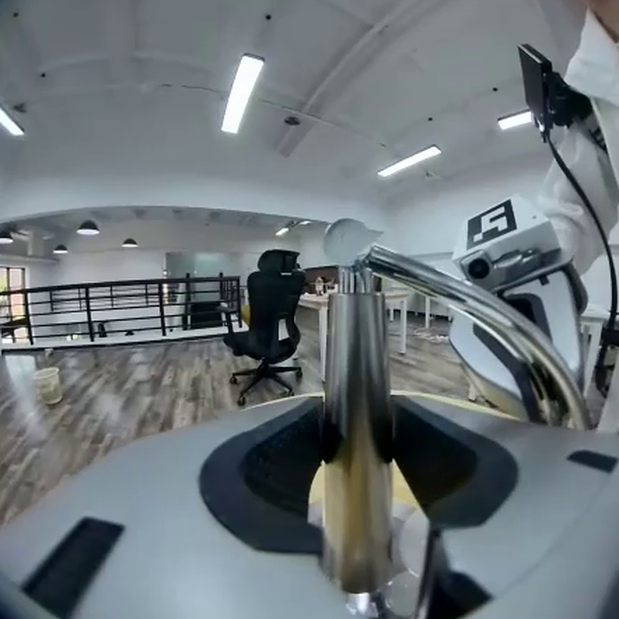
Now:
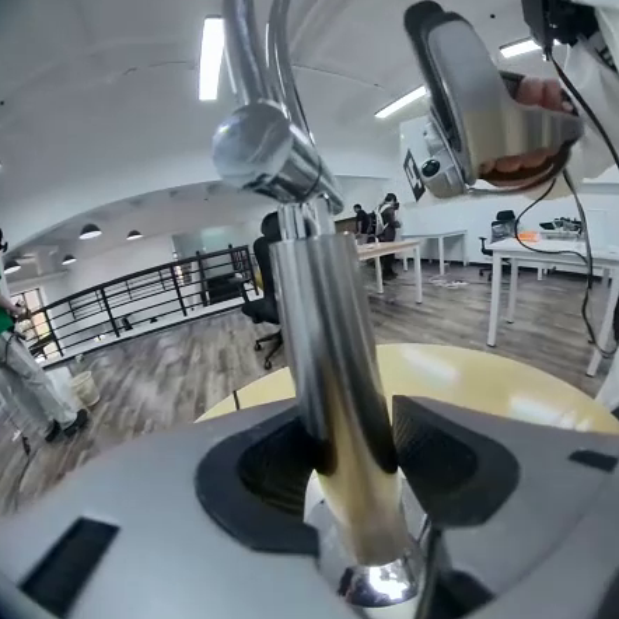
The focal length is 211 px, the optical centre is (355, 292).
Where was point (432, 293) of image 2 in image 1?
[415, 345]
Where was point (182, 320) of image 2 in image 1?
[160, 339]
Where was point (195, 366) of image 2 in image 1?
[165, 388]
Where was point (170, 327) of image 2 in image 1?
[146, 343]
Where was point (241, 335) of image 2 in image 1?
[217, 366]
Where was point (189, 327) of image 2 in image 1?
[166, 347]
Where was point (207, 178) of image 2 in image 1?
[214, 205]
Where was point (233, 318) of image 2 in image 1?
[212, 347]
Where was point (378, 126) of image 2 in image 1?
[379, 183]
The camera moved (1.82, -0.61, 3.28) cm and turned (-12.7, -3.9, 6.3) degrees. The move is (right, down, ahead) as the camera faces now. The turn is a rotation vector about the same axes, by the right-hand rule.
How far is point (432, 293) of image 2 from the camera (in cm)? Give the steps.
Same point in image 1: (415, 345)
Lens distortion: small
With the camera's turn undone = (415, 345) rotated by (12.7, 3.9, -6.3) degrees = (432, 290)
Disparity in y = 290 − 293 = -3 px, too small to triangulate
Depth ≈ 281.0 cm
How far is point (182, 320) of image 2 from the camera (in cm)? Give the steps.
Same point in image 1: (160, 339)
Lens distortion: too large to triangulate
Depth ≈ 281.9 cm
